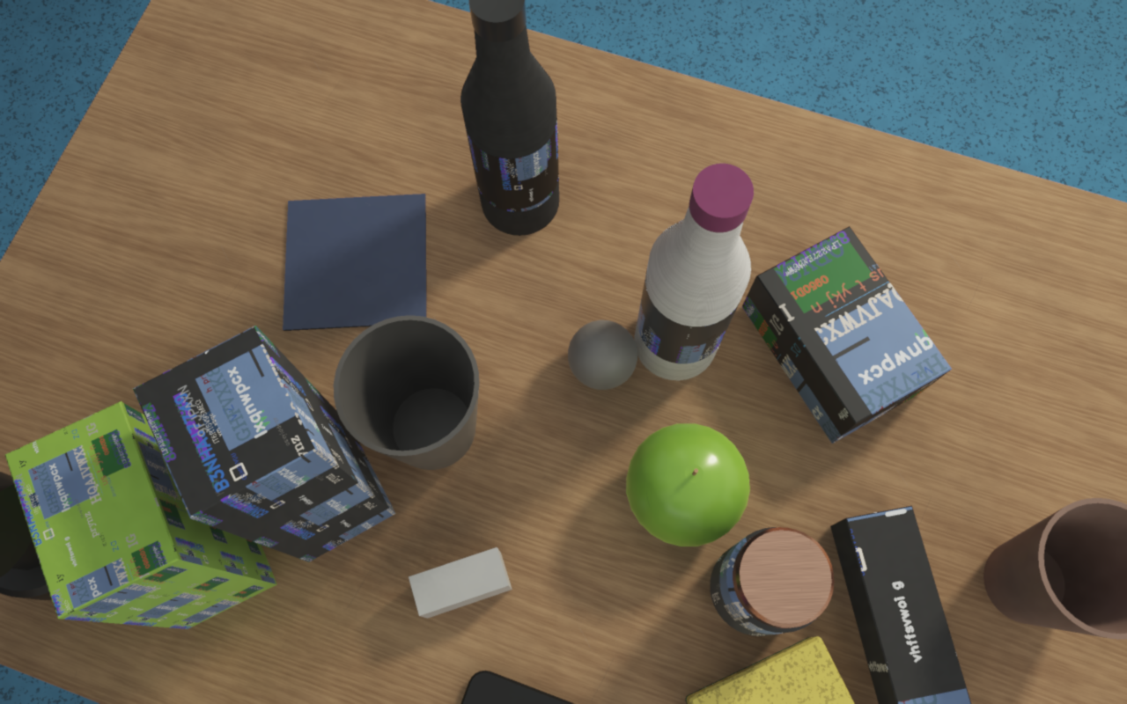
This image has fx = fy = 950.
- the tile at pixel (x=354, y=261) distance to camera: 705 millimetres.
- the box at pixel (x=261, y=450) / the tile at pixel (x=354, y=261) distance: 279 millimetres.
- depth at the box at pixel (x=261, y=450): 450 millimetres.
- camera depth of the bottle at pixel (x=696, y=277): 522 millimetres.
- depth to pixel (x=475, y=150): 615 millimetres.
